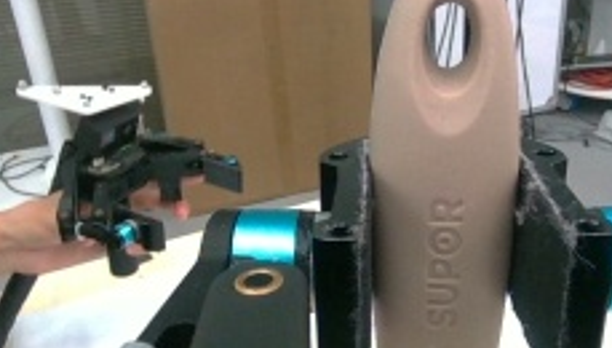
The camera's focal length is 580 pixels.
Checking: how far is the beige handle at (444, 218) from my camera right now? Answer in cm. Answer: Around 8.8 centimetres
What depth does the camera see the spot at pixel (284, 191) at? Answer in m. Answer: Around 2.130 metres
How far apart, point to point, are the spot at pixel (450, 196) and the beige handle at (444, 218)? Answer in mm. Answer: Around 4 millimetres
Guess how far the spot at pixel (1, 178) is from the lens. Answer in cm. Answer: Around 232.7 centimetres
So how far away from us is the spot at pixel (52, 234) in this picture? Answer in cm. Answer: Around 47.5 centimetres
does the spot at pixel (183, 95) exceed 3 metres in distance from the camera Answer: No
